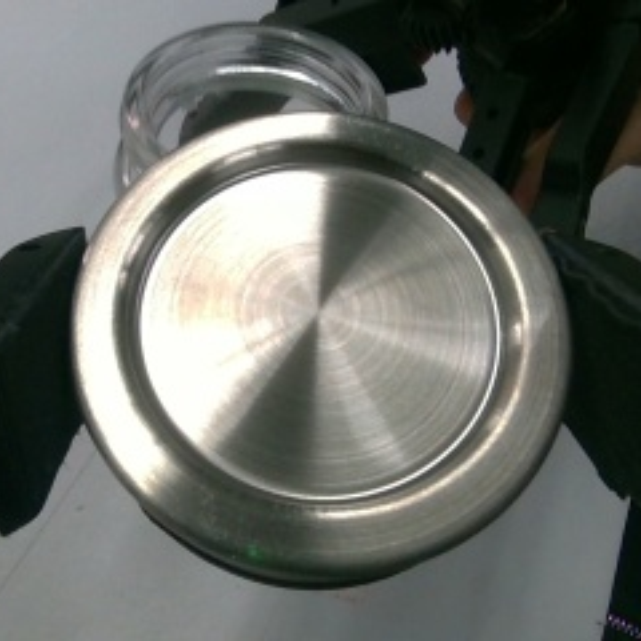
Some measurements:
With a dark bar growing down from the image's top, would the jar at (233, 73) stay uncovered longer than the brushed steel lid? Return JSON. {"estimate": "no"}
Viewed upside down, would the brushed steel lid look higher in the photo than the jar? Return JSON. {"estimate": "yes"}
